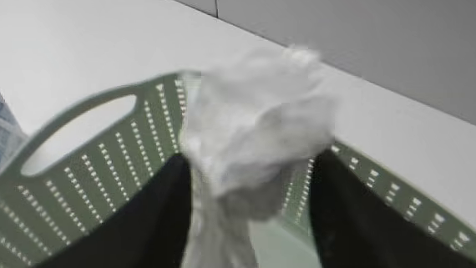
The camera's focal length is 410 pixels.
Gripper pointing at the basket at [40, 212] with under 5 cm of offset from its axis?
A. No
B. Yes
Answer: A. No
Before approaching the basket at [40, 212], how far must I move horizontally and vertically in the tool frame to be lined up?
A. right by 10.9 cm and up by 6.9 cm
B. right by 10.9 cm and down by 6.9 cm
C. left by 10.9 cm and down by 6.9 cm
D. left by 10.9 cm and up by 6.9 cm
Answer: C. left by 10.9 cm and down by 6.9 cm
